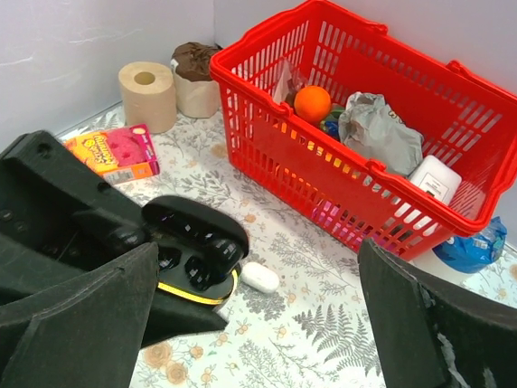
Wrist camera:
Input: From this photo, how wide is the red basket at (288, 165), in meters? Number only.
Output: 0.441
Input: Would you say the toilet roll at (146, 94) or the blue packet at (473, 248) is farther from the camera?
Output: toilet roll
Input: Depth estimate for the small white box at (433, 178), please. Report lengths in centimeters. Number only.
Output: 61.3
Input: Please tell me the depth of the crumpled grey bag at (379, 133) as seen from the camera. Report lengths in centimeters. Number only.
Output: 63.5
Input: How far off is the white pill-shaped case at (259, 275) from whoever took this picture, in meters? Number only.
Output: 0.586
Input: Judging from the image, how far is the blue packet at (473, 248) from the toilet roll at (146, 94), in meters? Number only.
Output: 0.635
